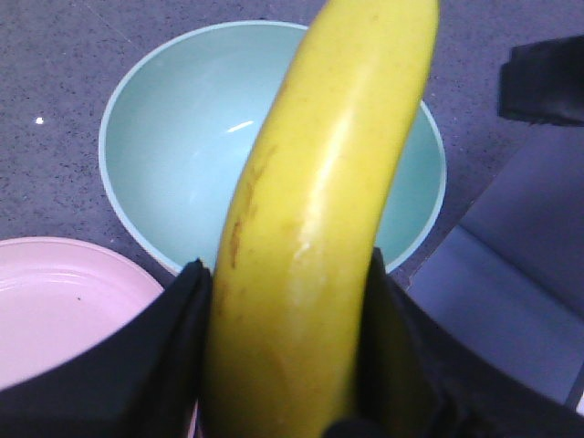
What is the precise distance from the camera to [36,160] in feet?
1.11

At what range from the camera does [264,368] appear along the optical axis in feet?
0.32

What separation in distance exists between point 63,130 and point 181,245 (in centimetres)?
16.0

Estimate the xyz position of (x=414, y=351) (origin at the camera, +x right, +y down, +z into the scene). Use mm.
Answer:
(22, 28, 82)

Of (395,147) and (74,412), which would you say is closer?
(74,412)

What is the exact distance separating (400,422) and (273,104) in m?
0.08

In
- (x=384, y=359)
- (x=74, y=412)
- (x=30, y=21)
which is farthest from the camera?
(x=30, y=21)

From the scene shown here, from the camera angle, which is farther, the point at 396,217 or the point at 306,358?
the point at 396,217

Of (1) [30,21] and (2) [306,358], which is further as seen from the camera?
(1) [30,21]

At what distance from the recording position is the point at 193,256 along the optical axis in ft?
0.91

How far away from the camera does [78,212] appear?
0.32m

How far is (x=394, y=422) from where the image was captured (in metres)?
0.09

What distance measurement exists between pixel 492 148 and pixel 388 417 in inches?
14.44

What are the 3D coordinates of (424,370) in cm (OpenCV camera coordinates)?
(2.2, 2.9, 7.6)

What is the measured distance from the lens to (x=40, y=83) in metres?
0.38

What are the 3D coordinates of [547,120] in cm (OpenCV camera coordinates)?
(9.6, -2.9, 16.9)

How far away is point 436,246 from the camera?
34.7 cm

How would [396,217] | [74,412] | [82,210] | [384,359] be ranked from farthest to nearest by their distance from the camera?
[82,210], [396,217], [384,359], [74,412]

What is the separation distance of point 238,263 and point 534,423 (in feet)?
0.21

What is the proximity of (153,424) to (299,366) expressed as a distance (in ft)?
0.11

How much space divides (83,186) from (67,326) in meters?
0.10

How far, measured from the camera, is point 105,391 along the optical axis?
0.07 metres

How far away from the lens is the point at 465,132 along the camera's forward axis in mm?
412
